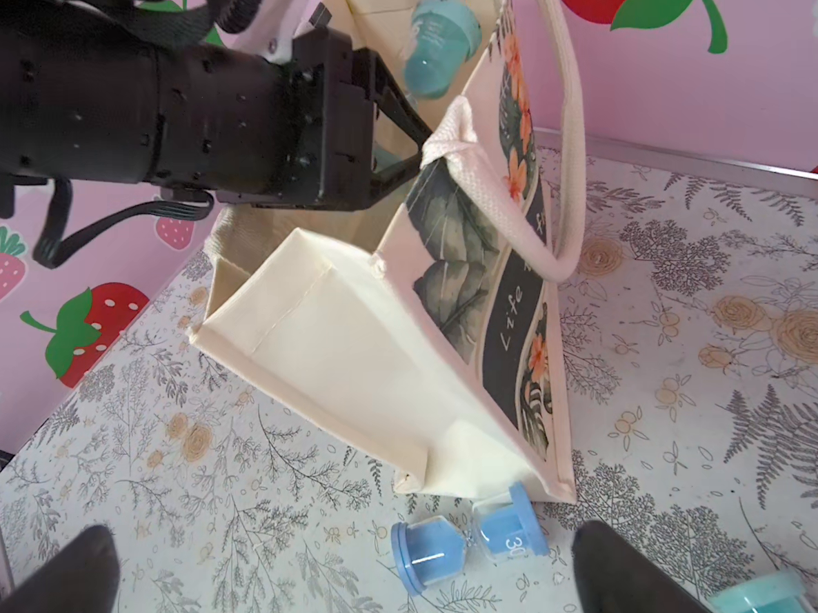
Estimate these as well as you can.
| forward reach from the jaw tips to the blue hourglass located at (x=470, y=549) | 0.16 m. |
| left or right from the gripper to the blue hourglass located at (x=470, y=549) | Right. |
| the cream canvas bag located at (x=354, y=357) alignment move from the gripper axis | Right: 0.01 m / down: 0.06 m. |
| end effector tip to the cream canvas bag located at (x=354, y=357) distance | 0.16 m. |
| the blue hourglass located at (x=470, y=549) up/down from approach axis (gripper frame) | Down: 0.22 m. |
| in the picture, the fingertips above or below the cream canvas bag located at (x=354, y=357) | Below. |
